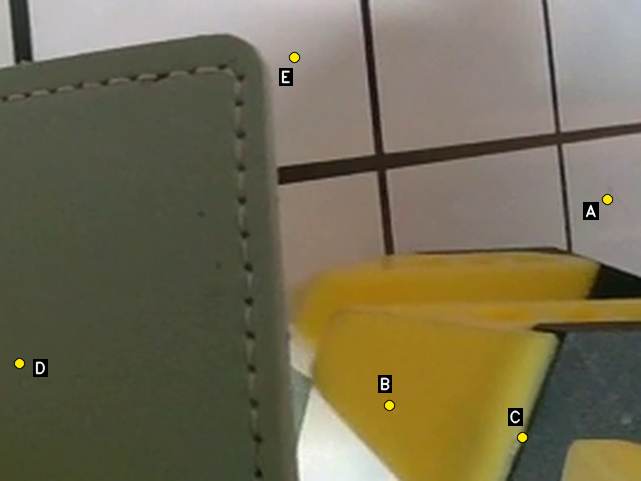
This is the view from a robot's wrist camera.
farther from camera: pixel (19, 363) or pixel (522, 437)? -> Pixel (522, 437), I'd say.
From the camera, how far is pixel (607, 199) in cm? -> The depth is 33.3 centimeters.
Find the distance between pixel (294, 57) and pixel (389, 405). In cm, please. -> Estimated: 8.6 centimeters.
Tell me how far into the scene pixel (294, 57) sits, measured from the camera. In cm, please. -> About 20.3 centimeters from the camera.
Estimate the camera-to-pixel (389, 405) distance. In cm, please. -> Depth: 15.3 centimeters.
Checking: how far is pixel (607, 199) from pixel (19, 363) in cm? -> ~28.0 centimeters
